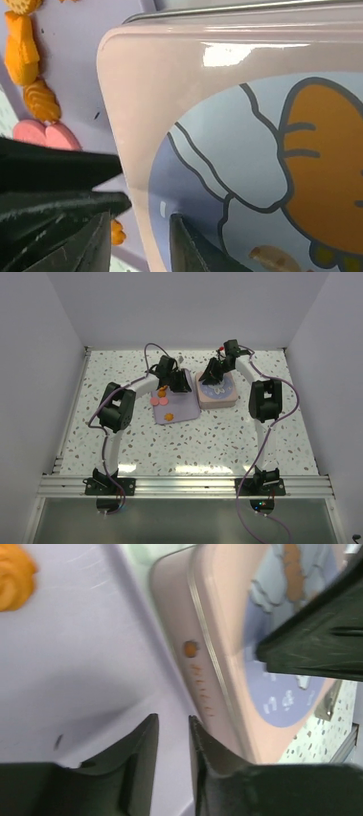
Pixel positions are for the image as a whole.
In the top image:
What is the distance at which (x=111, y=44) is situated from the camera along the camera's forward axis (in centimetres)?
12.3

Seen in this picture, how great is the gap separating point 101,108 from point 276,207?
180 mm

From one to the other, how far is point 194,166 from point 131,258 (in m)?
0.28

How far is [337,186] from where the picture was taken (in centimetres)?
8.9

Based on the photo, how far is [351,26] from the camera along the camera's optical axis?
0.08m

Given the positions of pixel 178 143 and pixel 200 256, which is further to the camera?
pixel 178 143

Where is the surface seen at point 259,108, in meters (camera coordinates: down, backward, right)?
(-0.006, -0.095, 0.019)

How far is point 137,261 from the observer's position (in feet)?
1.20

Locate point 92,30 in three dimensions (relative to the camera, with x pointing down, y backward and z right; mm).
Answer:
(-61, -223, -52)

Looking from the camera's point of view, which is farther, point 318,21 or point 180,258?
point 180,258

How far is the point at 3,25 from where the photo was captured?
0.30 m

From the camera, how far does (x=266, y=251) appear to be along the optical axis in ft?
0.38

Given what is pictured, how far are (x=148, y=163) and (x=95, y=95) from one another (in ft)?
0.43

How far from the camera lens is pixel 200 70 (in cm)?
10.2

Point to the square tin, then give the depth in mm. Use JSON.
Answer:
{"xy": [231, 45], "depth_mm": 93}

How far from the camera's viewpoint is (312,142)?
89 millimetres

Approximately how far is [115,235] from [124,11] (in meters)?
0.22
